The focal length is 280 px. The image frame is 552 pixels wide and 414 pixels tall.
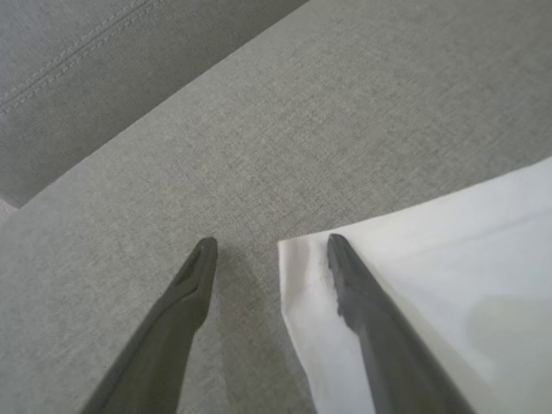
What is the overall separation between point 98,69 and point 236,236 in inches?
7.86

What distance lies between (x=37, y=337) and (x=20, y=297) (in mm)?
21

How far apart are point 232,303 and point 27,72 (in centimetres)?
23.3

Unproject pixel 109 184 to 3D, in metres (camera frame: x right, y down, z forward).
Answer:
(-0.076, -0.010, 0.127)

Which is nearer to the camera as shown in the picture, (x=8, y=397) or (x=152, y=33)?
(x=8, y=397)

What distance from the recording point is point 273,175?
0.111 m

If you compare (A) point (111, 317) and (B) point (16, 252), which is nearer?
(A) point (111, 317)

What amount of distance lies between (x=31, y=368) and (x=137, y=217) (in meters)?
0.068

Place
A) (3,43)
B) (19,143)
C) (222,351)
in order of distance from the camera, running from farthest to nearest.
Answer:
(19,143)
(3,43)
(222,351)

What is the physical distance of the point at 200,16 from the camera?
0.229m

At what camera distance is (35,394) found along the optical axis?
0.092 metres

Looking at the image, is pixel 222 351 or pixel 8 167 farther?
pixel 8 167

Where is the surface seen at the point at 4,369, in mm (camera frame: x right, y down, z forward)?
(-104, 62, 98)

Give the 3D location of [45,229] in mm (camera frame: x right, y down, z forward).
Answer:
(-106, 10, 124)

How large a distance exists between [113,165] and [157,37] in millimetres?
146

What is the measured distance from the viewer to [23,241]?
123mm

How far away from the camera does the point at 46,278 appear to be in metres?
0.111

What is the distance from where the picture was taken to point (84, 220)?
0.121 meters

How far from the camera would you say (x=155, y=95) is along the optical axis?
0.242 meters

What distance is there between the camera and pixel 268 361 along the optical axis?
0.088m

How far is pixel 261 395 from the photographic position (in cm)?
8.4

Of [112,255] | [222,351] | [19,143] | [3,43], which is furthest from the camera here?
[19,143]

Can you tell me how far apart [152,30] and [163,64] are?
2.5cm
